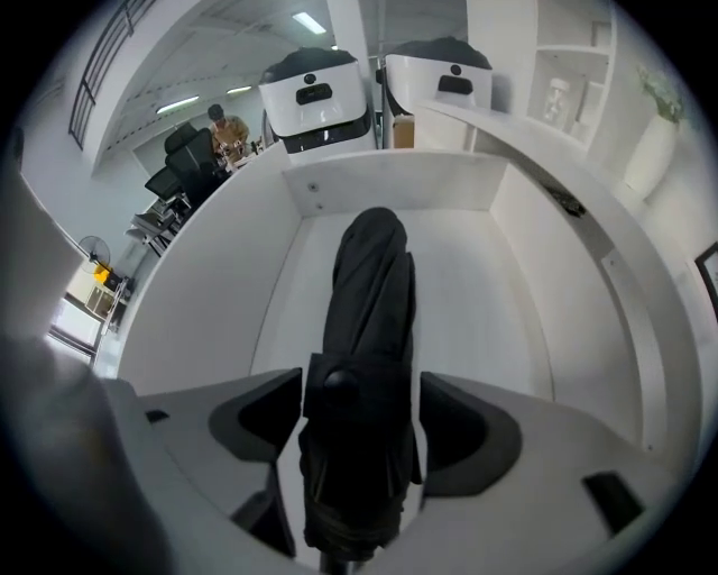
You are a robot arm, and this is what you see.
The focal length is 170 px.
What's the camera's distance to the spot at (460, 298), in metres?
0.147 m.
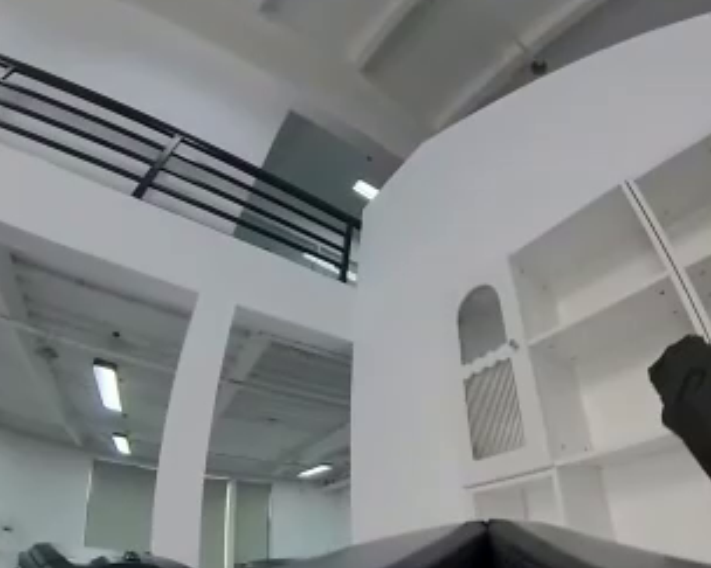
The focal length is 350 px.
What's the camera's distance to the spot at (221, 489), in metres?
6.010 m.
